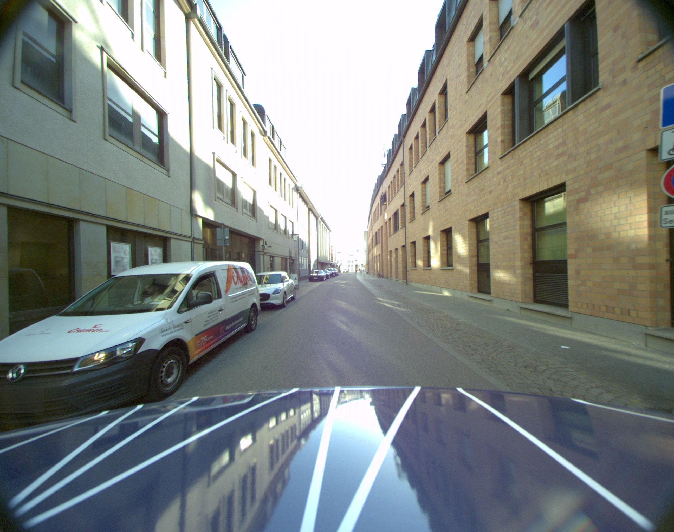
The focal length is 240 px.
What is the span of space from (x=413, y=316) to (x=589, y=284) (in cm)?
433

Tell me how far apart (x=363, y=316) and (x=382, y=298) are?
192 inches

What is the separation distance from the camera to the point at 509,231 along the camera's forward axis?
24.9 ft

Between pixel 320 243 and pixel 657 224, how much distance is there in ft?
154

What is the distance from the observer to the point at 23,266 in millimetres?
4413

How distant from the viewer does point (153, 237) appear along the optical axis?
24.6ft

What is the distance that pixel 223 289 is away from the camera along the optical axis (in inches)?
187

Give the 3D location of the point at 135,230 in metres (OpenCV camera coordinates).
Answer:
(-5.83, -1.10, 6.80)

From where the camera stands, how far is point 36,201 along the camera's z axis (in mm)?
4536

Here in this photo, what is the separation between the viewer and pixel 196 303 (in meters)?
4.23

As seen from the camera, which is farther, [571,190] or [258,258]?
[258,258]

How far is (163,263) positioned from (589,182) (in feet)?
39.3

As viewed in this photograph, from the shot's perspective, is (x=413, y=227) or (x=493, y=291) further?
(x=413, y=227)

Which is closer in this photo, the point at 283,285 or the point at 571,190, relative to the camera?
the point at 571,190

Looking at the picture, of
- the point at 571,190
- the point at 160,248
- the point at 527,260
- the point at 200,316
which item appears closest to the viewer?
the point at 200,316

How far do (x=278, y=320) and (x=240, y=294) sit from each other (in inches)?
100

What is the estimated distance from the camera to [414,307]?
993 cm

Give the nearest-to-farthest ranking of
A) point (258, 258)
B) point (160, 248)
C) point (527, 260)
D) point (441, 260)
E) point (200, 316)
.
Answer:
point (200, 316)
point (527, 260)
point (160, 248)
point (441, 260)
point (258, 258)

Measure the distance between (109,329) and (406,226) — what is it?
19.7 m

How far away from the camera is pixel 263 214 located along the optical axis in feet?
58.6

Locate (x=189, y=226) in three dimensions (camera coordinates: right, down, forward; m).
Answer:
(-5.99, -1.71, 9.53)

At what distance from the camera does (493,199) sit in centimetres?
840

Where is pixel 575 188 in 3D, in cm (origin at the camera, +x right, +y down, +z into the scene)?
(543, -184, 542)
